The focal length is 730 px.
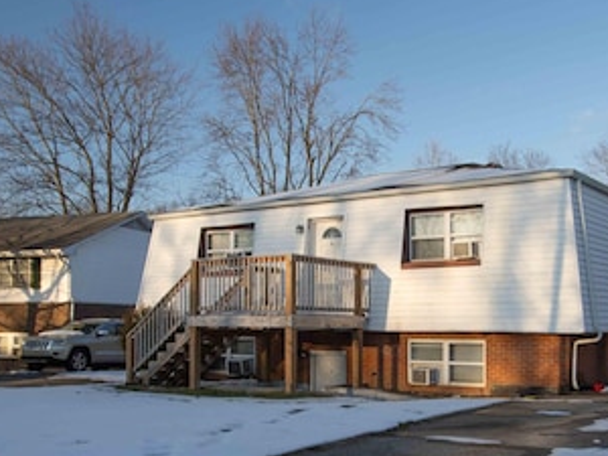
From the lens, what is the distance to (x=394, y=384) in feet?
50.8

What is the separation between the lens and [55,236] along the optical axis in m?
29.4

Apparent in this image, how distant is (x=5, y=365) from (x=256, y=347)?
34.7 ft

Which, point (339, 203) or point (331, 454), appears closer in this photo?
point (331, 454)

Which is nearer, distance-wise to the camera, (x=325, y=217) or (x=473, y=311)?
(x=473, y=311)

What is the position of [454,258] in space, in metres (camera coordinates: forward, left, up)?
(14.80, -3.12, -0.62)

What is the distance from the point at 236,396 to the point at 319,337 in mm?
3658

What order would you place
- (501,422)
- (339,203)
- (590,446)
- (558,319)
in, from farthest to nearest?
1. (339,203)
2. (558,319)
3. (501,422)
4. (590,446)

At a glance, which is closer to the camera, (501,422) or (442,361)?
(501,422)

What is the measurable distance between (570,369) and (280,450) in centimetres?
803

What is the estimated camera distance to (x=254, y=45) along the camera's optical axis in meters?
40.4

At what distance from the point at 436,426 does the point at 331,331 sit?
790 cm

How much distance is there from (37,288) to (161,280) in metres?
11.3

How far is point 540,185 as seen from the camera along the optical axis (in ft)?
45.4

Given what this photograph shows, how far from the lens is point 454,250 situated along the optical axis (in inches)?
587

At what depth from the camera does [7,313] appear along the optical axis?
28.8 metres

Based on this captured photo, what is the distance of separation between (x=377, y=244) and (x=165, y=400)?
5.86 metres

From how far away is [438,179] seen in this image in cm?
1620

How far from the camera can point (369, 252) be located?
16.0m

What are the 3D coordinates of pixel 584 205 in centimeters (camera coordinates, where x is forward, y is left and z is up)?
(1370, -547, 46)

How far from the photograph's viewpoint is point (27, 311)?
2846 centimetres

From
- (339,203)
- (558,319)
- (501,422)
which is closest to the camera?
(501,422)

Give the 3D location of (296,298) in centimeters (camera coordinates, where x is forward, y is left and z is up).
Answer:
(1422, 12, -138)
